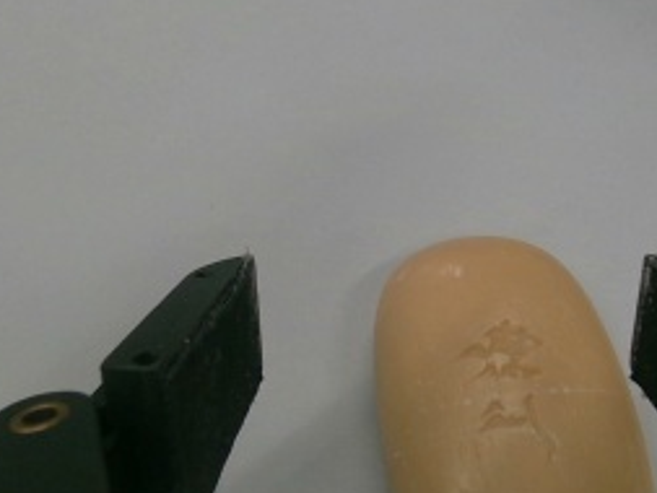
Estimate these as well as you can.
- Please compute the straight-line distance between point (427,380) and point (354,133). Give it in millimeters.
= 100
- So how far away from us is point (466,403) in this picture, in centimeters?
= 11.8
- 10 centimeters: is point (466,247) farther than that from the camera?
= yes
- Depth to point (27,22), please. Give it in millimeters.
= 241
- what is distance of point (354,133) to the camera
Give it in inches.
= 7.7
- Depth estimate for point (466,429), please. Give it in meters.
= 0.115
